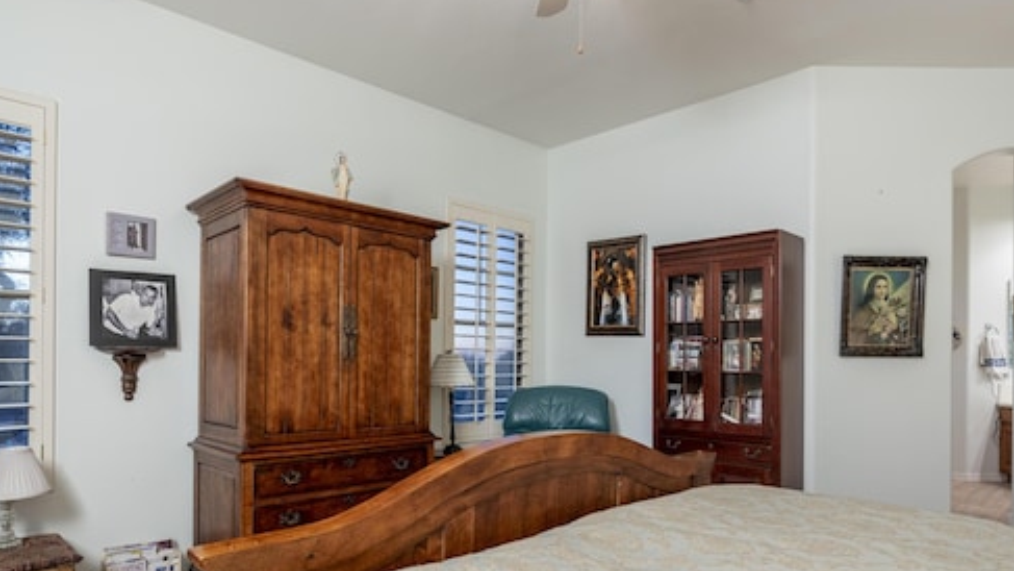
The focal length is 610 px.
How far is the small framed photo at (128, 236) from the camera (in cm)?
295.9
